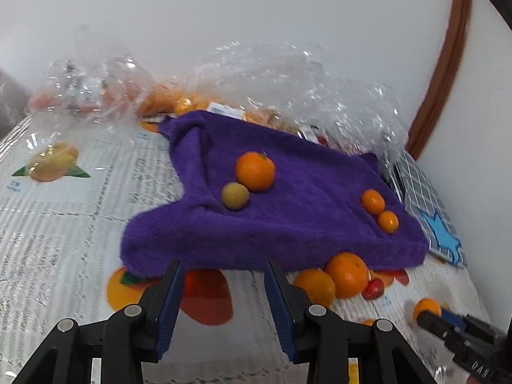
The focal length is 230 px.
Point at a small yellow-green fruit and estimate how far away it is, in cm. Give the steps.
Position in the image: (235, 195)
Edges: (224, 186), (244, 205)
Apparent size = sqrt((244 - 224)^2 + (205 - 186)^2) = 28 px
Physical size ≈ 2.5 cm
Distance = focal length * physical size / apparent size = 230 * 2.5 / 28 = 20.5 cm
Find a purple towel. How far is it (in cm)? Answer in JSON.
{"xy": [278, 216], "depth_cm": 22.9}
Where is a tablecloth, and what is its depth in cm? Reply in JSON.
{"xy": [39, 247], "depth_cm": 12.7}
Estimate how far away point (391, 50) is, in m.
0.388
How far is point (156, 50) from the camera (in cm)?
35.0
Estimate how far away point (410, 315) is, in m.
0.177
